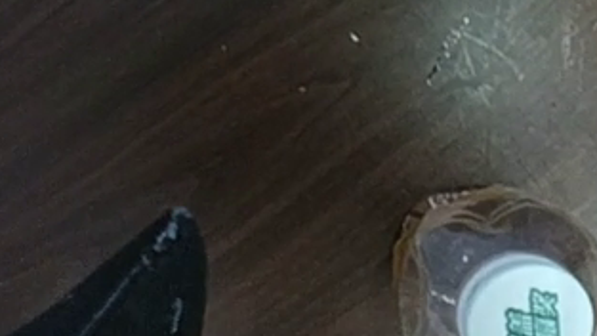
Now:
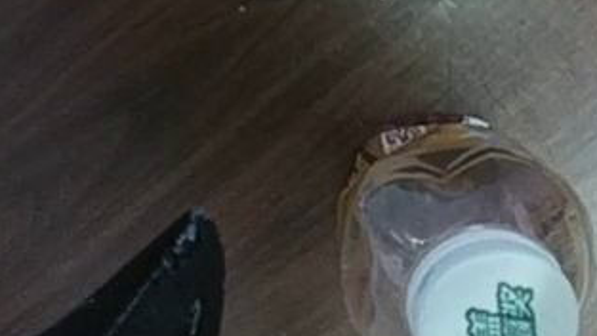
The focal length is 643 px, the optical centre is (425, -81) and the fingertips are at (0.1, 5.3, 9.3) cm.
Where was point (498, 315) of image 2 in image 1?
[530, 314]
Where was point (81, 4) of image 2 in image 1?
[153, 79]
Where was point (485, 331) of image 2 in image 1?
[520, 327]
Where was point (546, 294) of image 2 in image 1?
[568, 300]
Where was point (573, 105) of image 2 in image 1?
out of view
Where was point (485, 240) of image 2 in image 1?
[519, 260]
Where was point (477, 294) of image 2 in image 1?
[514, 298]
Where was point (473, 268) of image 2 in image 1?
[511, 279]
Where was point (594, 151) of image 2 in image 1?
out of view
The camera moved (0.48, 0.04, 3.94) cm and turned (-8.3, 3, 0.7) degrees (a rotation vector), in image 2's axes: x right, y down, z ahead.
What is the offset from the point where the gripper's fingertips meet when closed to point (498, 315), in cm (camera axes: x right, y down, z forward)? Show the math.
Same point in image 1: (530, 314)
Lens distortion: too large to triangulate
Depth: about 9.5 cm
Right of the camera: about 1.3 cm
Down from the camera: about 6.8 cm
Offset = (right, down, depth) - fingertips = (1.3, 6.8, 9.5) - (0.1, 5.3, 9.3) = (1.2, 1.5, 0.2) cm
Between the fingers? maybe
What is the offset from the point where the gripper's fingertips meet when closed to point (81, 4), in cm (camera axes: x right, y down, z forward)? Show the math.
Same point in image 1: (153, 79)
Lens distortion: too large to triangulate
Depth: about 28.4 cm
Right of the camera: about -17.0 cm
Down from the camera: about 4.2 cm
Offset = (right, down, depth) - fingertips = (-17.0, 4.2, 28.4) - (0.1, 5.3, 9.3) = (-17.1, -1.1, 19.1) cm
Between the fingers? no
